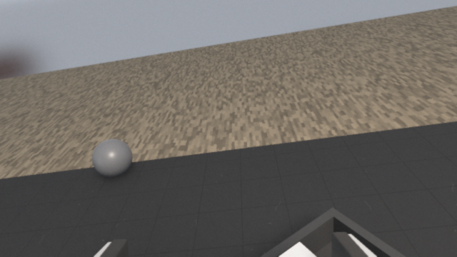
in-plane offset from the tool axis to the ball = left by 5 in, then up by 0 in
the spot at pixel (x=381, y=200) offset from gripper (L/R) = right by 5 in
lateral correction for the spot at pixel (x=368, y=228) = right
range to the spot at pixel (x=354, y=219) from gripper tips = 6 in
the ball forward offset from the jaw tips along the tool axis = 7 in
